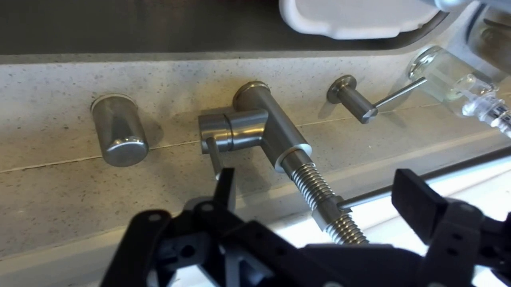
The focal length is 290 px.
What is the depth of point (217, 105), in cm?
37.5
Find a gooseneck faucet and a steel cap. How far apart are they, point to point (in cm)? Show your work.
Gooseneck faucet: at (285, 137), depth ≈ 32.3 cm
Steel cap: at (120, 131), depth ≈ 27.7 cm
Offset across the image ≈ 16.0 cm
Depth offset = 32.3 − 27.7 = 4.6 cm
Straight-line distance = √(offset across the image² + depth offset²) = √(16.0² + 4.6²) = 16.6 cm
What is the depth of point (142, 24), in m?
0.342
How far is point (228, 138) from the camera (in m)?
0.319
